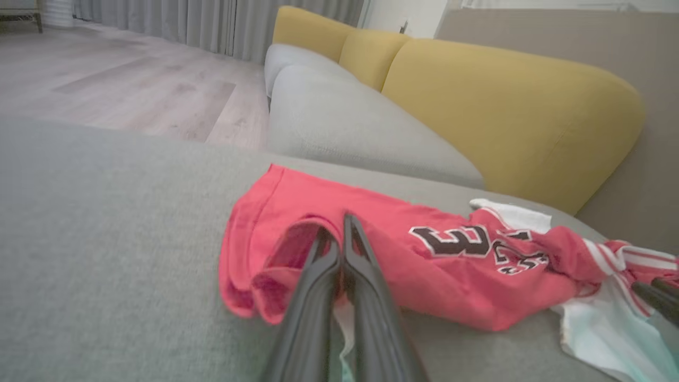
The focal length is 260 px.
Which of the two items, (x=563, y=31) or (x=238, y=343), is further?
(x=563, y=31)

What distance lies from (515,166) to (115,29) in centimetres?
364.6

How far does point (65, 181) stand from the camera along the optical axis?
0.643 ft

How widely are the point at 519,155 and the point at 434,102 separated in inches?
18.84

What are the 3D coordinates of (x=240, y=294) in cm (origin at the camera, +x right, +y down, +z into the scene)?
(-5.6, 5.2, 14.6)

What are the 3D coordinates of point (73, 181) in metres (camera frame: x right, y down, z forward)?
(-0.214, -0.018, 0.199)

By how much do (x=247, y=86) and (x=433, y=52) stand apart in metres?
1.488

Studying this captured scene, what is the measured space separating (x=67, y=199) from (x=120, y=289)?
10.1cm

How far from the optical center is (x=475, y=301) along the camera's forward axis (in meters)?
0.177

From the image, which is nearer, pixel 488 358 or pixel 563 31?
pixel 488 358

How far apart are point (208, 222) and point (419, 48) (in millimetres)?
1379

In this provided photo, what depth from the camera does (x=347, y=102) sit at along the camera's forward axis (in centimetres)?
80.3

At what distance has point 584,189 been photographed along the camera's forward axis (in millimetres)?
705

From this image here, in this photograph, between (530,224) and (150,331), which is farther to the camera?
(530,224)

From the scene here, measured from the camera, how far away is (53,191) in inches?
7.21

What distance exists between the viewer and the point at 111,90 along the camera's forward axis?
1254 mm

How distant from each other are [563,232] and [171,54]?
293.5 cm

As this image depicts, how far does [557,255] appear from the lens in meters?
0.241

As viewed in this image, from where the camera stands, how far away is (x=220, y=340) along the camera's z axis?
0.133 metres

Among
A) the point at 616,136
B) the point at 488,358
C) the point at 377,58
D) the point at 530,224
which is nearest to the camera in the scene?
the point at 488,358

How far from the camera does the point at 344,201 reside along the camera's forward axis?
0.264 metres

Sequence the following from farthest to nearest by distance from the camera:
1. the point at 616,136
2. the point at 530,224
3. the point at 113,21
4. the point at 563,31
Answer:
the point at 113,21 > the point at 563,31 > the point at 616,136 > the point at 530,224

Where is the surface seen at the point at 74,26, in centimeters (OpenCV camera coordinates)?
(-240.8, -161.0, 217.3)
